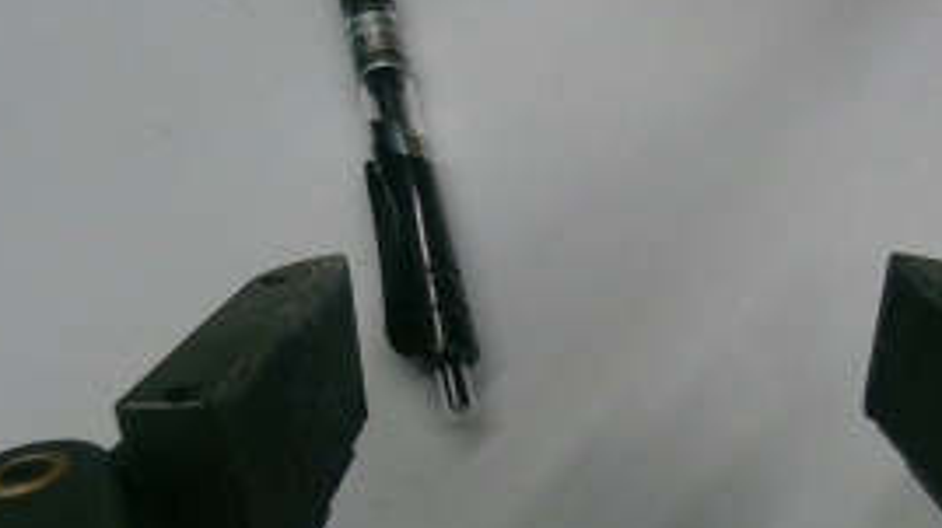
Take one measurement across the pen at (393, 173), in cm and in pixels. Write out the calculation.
Physical size: about 1.3 cm
Edge pixels: (366, 179), (431, 166)
Apparent size = sqrt((431 - 366)^2 + (179 - 166)^2) = 66 px
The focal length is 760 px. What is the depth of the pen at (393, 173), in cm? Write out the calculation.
Distance from the camera = focal length * physical size / apparent size = 760 * 1.3 / 66 = 15.0 cm
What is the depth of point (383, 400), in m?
0.145
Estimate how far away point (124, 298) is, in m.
0.157
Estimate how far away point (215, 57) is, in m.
0.176
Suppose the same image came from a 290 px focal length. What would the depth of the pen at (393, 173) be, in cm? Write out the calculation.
Distance from the camera = focal length * physical size / apparent size = 290 * 1.3 / 66 = 5.7 cm
